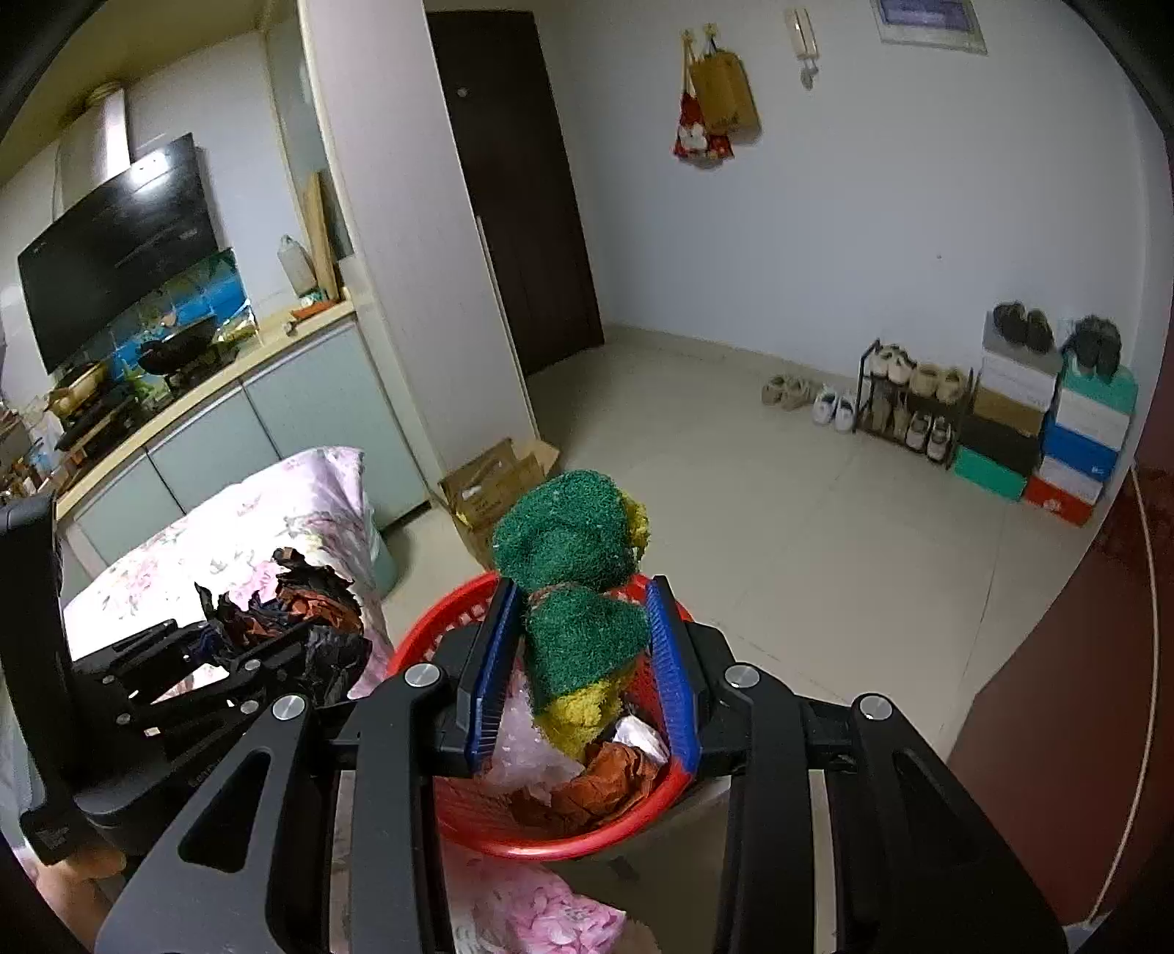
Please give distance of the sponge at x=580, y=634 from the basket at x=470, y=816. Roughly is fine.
0.21m.
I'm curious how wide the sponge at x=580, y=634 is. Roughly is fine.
0.03m.
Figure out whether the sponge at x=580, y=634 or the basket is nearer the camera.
The sponge.
